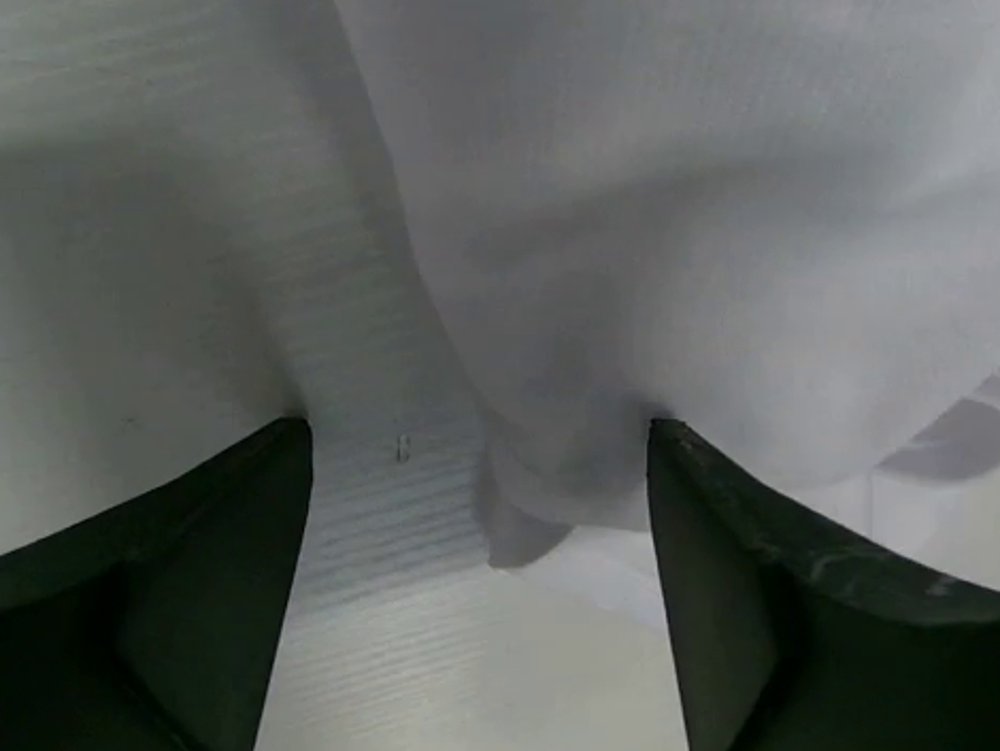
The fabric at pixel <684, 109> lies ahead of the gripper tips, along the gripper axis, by 15 millimeters.
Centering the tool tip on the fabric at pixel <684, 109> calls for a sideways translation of 30 millimeters to the right.
